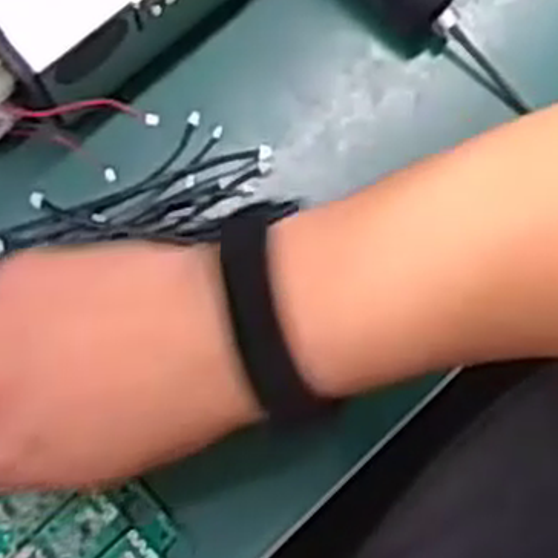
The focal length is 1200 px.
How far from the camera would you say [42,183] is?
518 mm

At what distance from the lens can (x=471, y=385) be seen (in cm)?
62.0

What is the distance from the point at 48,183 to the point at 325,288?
19.1cm

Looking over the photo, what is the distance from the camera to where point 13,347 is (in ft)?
1.284

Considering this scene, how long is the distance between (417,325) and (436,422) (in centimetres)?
26.8

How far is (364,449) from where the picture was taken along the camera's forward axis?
504 mm

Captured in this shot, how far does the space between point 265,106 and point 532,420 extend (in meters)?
0.216

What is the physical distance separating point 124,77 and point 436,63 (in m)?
0.141

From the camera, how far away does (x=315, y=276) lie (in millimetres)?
370

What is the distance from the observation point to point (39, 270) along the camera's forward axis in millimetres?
404

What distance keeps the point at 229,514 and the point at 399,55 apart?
214 mm

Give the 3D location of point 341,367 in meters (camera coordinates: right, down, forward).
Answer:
(0.019, 0.027, 0.377)

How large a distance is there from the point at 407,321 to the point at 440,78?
0.200 meters

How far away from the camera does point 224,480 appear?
49.8 cm

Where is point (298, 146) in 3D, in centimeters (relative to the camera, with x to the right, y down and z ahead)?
(0.8, -5.9, 52.7)

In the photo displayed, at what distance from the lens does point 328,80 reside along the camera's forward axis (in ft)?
1.751

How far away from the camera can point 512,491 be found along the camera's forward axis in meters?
0.606

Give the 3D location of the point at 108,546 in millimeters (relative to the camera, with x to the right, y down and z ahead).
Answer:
(-68, 106, 490)
